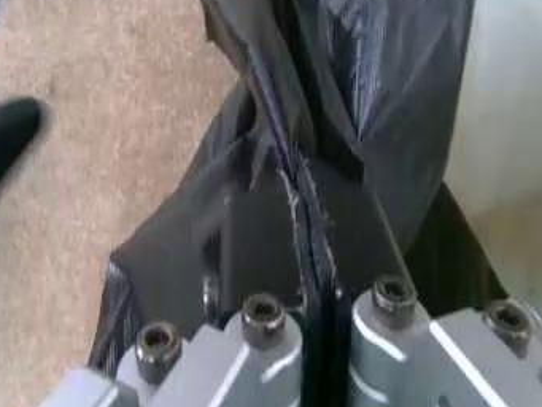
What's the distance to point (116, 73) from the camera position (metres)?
0.582 m
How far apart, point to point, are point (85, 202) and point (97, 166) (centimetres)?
3.3 cm
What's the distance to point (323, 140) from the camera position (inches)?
5.2 in
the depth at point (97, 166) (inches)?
21.8 in
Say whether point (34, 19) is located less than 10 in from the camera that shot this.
no
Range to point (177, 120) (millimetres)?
547 mm
